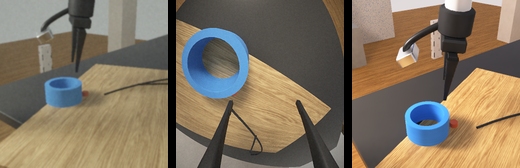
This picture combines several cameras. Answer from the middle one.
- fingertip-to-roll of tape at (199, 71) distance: 11.7 cm.
